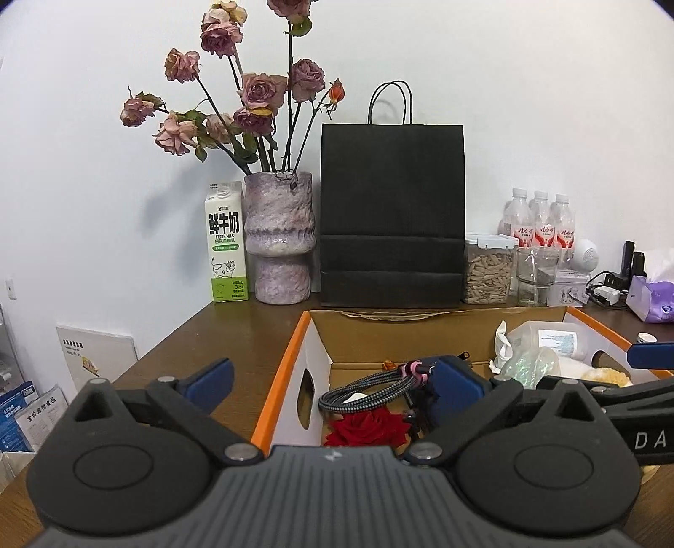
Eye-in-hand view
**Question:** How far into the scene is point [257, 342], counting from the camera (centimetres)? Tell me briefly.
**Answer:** Around 43.4cm.

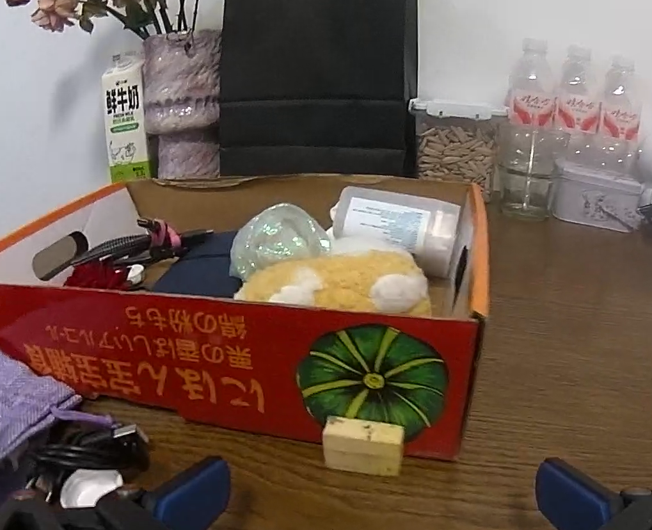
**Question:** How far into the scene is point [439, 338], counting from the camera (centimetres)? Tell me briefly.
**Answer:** Around 16.4cm.

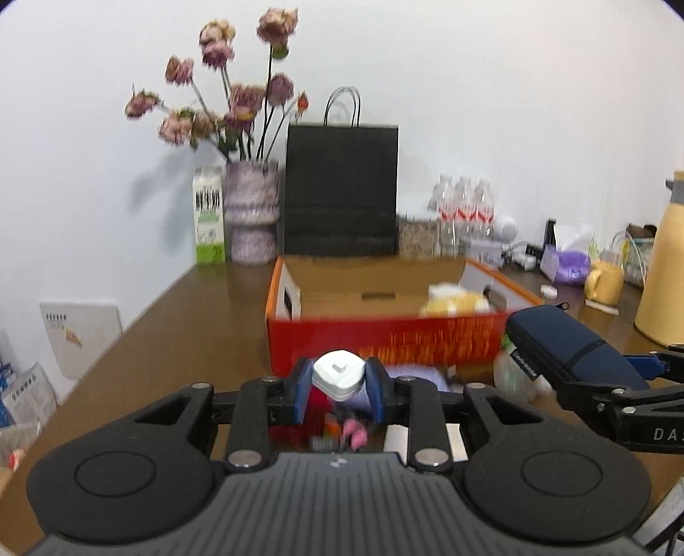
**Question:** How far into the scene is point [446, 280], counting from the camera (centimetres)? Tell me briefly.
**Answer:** Around 55.0cm.

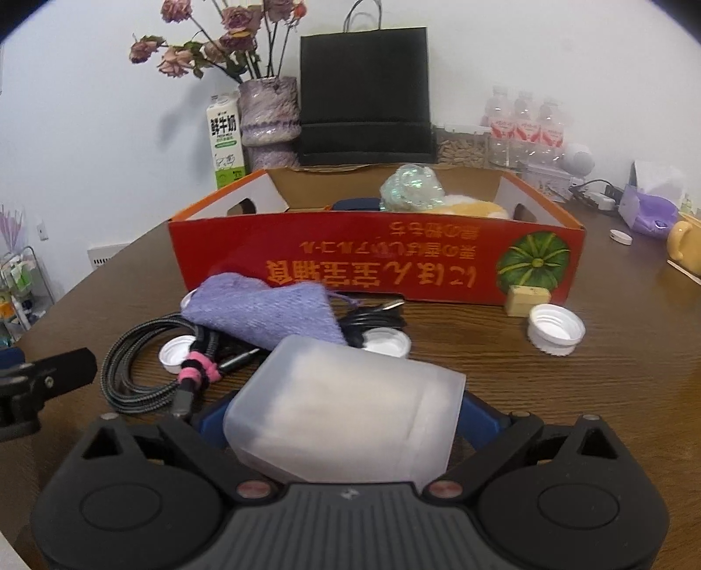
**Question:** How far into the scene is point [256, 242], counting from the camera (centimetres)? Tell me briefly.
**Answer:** Around 23.0cm.

